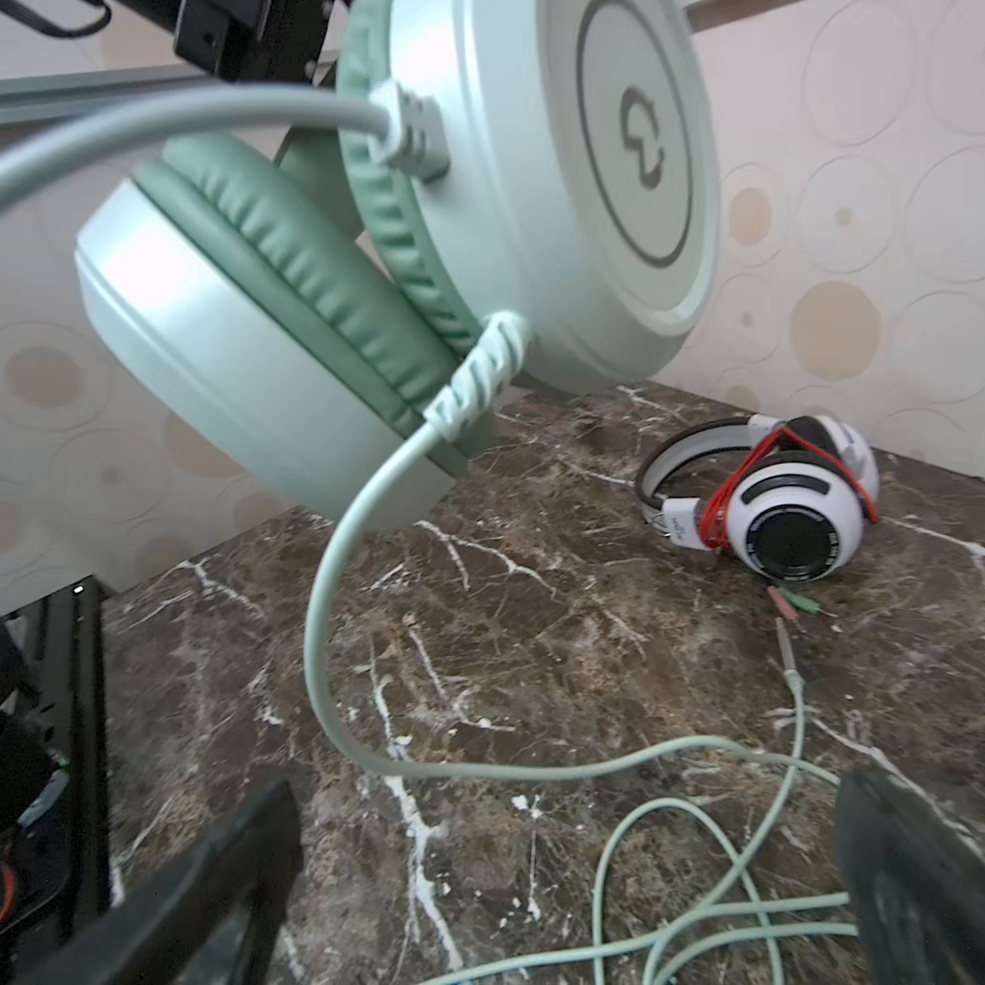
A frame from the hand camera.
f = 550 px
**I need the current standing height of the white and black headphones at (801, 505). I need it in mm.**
about 98 millimetres

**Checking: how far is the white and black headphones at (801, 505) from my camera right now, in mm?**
about 396 millimetres

